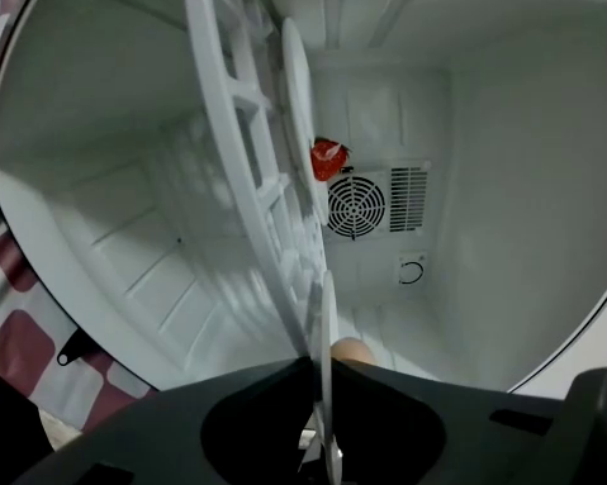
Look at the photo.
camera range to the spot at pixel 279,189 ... 9.8 cm.
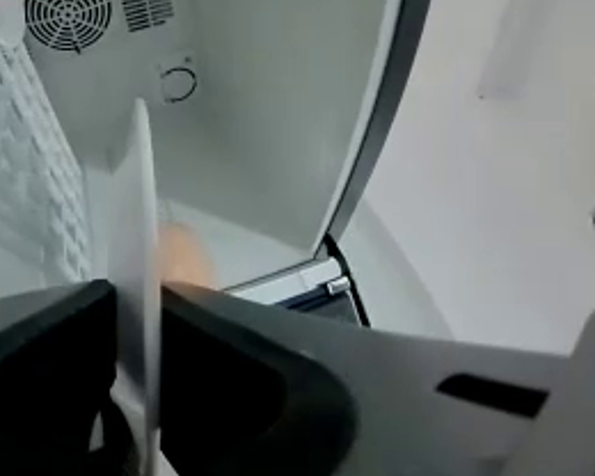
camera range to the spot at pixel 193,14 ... 27.2 cm.
